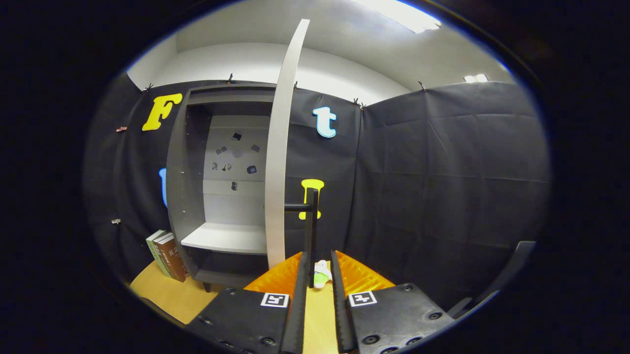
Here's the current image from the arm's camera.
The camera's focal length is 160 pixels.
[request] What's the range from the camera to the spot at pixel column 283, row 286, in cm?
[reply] 8 centimetres
